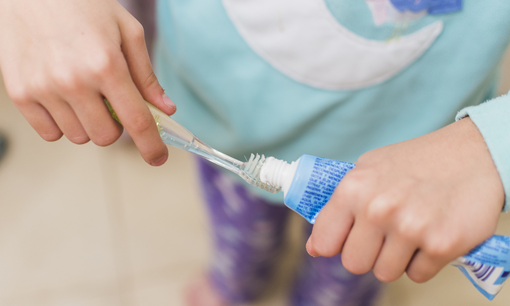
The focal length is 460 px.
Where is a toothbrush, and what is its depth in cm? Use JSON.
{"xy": [205, 150], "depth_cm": 25.4}
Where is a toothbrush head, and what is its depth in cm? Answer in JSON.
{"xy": [255, 173], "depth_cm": 24.0}
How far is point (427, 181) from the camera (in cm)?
20.6
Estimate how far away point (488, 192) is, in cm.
20.2
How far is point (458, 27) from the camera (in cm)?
24.1
